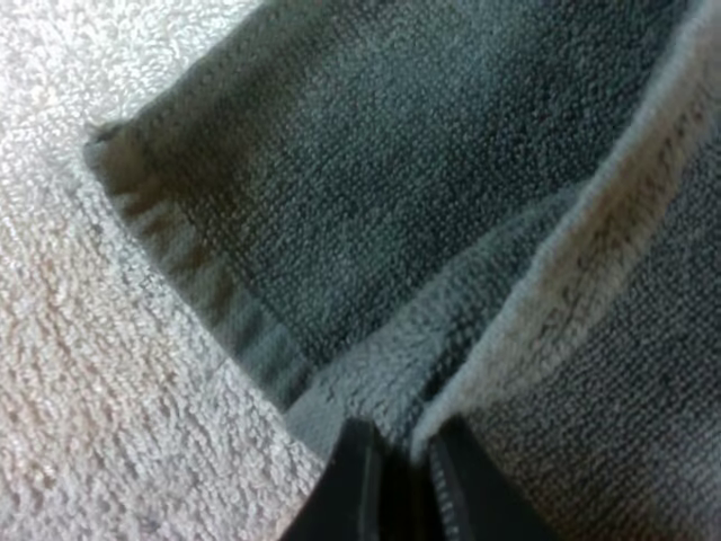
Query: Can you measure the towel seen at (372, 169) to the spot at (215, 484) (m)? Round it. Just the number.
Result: 0.07
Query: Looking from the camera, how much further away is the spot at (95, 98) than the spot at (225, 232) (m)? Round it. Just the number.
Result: 0.03
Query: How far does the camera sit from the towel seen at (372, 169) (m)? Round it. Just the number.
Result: 0.11
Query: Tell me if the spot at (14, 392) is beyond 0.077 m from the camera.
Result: Yes.
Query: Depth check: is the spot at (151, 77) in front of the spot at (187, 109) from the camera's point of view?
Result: No.
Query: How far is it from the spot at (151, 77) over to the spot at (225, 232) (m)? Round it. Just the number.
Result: 0.05
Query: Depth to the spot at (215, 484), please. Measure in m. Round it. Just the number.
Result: 0.13
